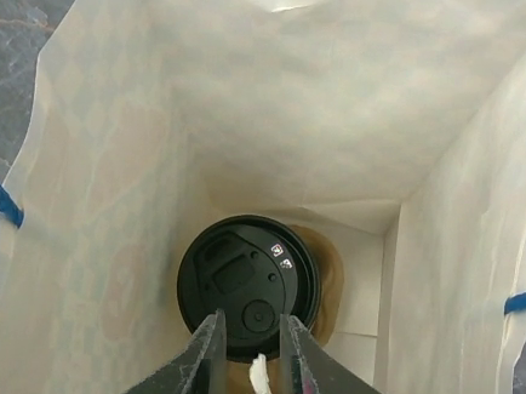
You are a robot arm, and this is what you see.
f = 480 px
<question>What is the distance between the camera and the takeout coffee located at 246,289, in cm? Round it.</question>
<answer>28 cm.</answer>
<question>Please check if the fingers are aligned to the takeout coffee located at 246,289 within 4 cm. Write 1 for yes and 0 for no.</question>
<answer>0</answer>
